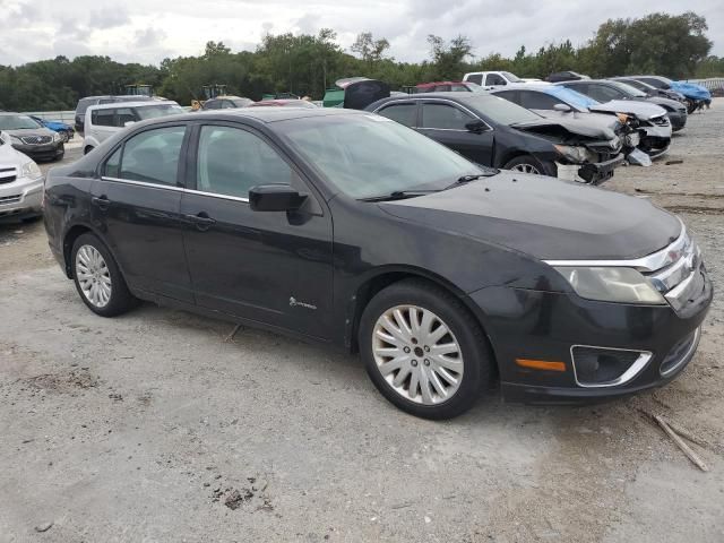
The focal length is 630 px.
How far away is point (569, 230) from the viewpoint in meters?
2.96

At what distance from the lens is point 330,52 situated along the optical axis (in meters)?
76.4

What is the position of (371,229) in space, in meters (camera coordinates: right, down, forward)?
(0.05, -0.22, 3.26)

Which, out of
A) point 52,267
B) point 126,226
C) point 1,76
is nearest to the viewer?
point 126,226

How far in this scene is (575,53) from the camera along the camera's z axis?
57.7 meters

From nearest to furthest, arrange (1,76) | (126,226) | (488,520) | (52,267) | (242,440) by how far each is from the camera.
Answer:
(488,520), (242,440), (126,226), (52,267), (1,76)

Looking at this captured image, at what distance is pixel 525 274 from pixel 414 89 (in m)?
24.4

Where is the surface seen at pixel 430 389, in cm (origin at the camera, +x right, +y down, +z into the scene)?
(35, 60, 320)

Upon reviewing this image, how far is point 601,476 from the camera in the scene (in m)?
2.78

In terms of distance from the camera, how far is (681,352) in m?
3.06

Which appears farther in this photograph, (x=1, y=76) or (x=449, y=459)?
(x=1, y=76)

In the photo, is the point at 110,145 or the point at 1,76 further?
the point at 1,76

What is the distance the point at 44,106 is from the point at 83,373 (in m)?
78.2

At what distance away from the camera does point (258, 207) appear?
11.2ft

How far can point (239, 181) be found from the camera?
3.89 meters

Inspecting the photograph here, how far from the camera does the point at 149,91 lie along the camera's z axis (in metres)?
34.9

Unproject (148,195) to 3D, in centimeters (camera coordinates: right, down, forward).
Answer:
(-147, -53, 433)

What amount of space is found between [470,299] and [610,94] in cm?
1477

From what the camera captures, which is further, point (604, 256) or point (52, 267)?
point (52, 267)

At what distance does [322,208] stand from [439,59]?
143 feet

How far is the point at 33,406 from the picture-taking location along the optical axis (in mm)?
3641

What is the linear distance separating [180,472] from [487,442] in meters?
1.47

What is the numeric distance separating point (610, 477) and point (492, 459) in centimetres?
51
